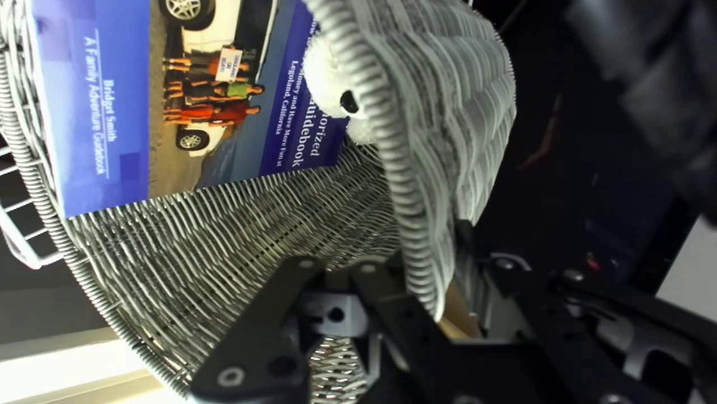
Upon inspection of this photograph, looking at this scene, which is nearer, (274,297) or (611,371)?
(611,371)

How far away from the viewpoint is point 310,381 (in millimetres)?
88

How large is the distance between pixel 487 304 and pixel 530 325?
3.2 centimetres

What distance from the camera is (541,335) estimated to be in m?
0.089

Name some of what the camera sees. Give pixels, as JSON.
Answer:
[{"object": "basket", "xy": [459, 101]}, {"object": "blue guidebook", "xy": [212, 95]}]

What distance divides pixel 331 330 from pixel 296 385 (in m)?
0.019

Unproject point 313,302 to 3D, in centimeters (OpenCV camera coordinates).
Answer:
(-1.3, 2.6, 11.0)

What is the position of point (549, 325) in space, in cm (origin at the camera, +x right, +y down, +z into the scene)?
(4.2, 2.7, 9.2)

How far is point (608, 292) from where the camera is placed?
112 mm

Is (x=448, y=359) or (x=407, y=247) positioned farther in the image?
(x=407, y=247)

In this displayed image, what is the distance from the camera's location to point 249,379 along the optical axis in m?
0.082

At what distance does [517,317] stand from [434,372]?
32 mm

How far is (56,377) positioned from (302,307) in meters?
0.439

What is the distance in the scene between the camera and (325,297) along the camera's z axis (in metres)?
0.110

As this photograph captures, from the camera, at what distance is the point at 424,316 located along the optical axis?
3.75 inches

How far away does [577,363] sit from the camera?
0.078 metres

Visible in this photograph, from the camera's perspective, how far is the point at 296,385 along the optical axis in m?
0.084
